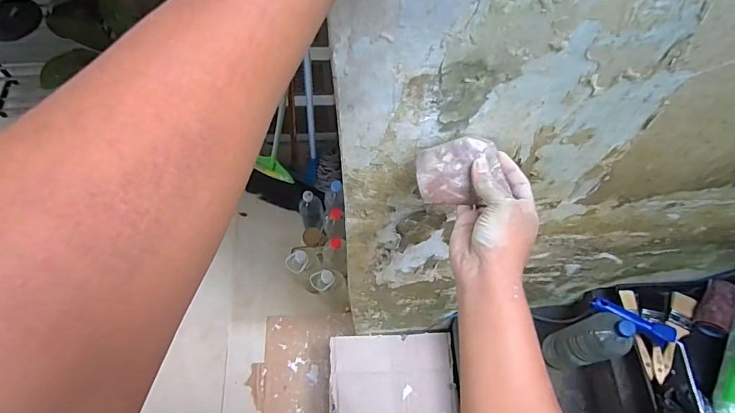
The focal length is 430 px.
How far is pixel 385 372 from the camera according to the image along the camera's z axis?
1.196 m

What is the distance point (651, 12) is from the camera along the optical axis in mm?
333

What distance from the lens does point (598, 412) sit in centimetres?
97.7

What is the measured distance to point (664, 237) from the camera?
741mm

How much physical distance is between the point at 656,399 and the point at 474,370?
0.683 meters

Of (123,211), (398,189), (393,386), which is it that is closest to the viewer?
(123,211)

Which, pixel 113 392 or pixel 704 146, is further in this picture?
pixel 704 146

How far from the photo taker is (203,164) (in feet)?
0.534

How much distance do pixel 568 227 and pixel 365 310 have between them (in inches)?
20.53

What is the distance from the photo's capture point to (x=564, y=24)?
1.113 ft

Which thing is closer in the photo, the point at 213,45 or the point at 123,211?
the point at 123,211

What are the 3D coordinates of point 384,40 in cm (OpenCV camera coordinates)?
(1.3, -12.8, 34.0)

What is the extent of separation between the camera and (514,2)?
318 millimetres

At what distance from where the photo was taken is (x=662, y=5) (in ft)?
1.075

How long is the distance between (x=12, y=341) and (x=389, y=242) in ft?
1.939

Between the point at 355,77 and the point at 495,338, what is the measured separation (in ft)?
0.836

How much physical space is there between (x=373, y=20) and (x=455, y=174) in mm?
189

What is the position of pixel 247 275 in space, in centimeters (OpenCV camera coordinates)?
(-42.5, 24.4, 152.0)

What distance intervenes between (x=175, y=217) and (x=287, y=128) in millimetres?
1379

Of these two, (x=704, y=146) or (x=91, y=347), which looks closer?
(x=91, y=347)

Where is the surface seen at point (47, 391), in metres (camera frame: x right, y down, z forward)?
(-0.088, 0.051, 0.117)

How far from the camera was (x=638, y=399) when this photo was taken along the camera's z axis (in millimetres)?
879

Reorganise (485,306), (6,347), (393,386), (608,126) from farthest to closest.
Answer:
(393,386) > (608,126) > (485,306) > (6,347)
